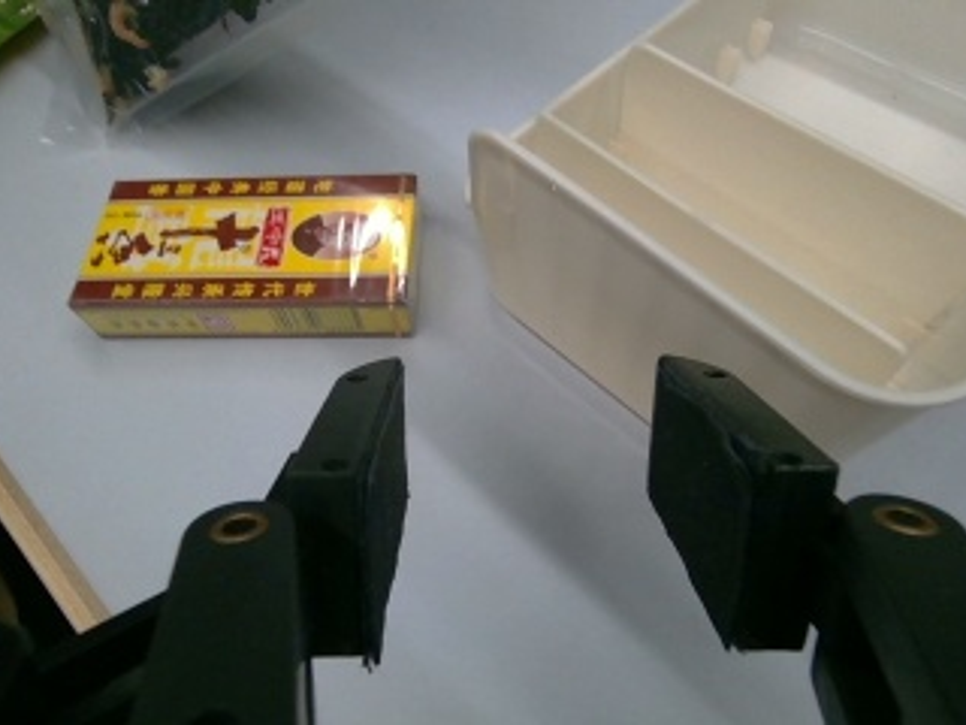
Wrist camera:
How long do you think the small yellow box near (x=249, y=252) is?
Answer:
12.1 centimetres
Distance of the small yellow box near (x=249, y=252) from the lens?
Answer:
23.4 centimetres
